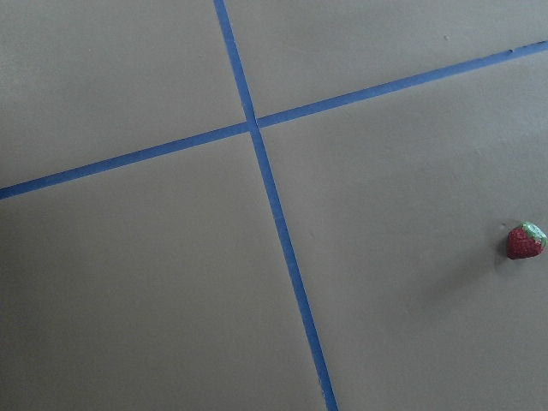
[request] What depth would a depth sensor at the camera report for the point at (545,390) in inches? Format: JSON
[reply] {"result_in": 14.8}
[request] What's the distance from my viewpoint to the point at (391,170) in inches? Format: JSON
[reply] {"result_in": 15.1}
[request] What's the depth to the point at (336,356) in inches? Format: JSON
[reply] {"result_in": 14.8}
[request] In this picture, how far from the camera is the point at (288,103) in inches? Format: JSON
[reply] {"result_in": 15.3}
